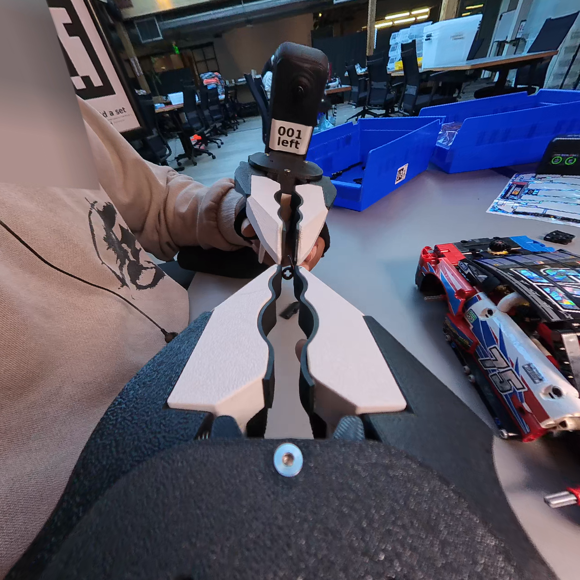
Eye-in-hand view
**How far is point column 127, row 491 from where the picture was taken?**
4.5 cm

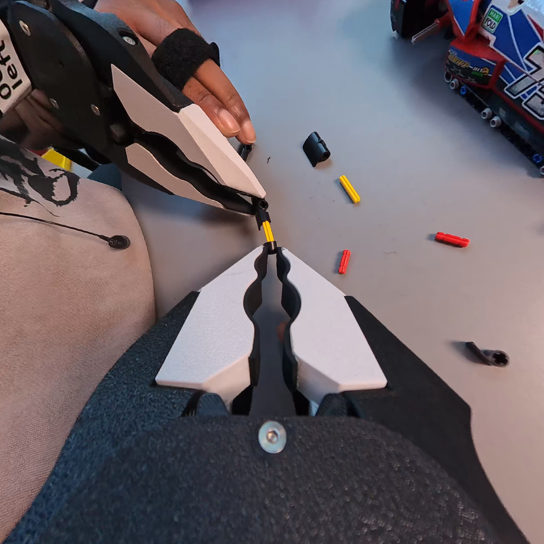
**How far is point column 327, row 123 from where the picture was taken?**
18.9 cm

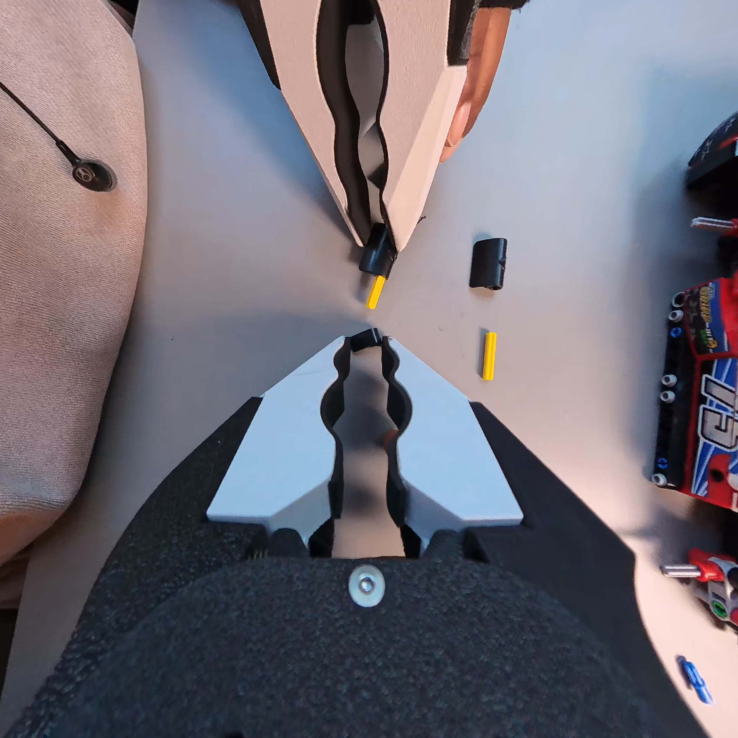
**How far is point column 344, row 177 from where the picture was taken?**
12.6 cm

